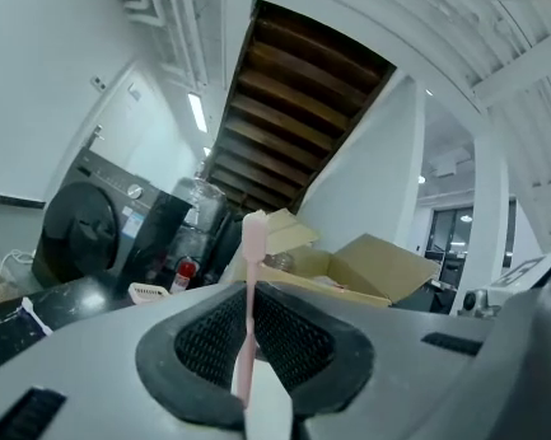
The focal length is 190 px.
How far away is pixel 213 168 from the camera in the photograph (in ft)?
7.972

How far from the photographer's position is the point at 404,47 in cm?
89.1

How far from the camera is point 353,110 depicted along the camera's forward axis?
1591 millimetres

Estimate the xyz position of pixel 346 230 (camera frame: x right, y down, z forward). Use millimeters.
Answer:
(549, 91, 1481)

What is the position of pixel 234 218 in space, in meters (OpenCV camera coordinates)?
(-0.515, -0.017, 2.415)

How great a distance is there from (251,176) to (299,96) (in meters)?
1.148

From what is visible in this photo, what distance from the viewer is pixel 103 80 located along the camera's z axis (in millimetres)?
1179

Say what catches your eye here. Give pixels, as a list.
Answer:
- pink toothbrush (250, 282)

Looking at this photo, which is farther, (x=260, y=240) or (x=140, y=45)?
(x=140, y=45)

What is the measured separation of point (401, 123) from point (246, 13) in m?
1.482

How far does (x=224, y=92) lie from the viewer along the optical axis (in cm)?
217.2

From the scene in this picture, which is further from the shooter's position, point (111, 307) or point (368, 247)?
point (368, 247)

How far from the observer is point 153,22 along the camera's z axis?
1.002m

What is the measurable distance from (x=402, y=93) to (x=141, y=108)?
3.119 meters

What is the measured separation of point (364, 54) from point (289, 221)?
1.565m

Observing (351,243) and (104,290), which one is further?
(351,243)

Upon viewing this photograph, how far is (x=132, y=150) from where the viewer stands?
90.92 inches

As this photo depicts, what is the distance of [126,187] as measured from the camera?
697mm
